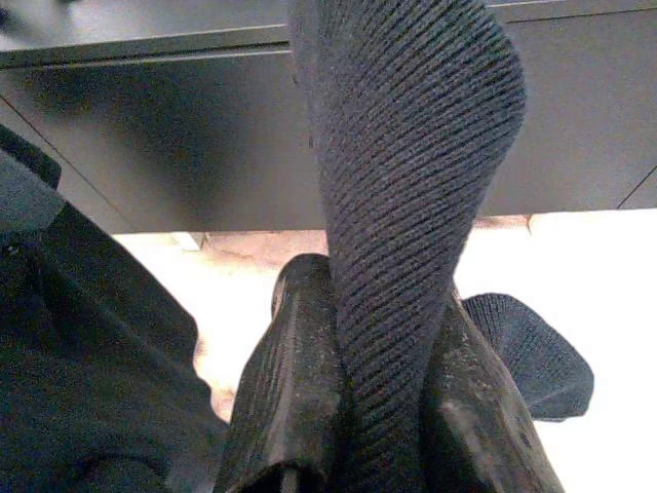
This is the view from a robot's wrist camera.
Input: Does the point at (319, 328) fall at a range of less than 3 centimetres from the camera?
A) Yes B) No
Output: B)
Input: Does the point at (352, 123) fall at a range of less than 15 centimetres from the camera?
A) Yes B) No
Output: A)
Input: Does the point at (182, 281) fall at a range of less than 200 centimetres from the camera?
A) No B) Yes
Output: B)
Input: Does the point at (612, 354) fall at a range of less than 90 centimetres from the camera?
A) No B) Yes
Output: B)
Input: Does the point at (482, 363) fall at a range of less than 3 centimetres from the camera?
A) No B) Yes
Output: A)
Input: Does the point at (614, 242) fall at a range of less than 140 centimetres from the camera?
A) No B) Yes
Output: B)
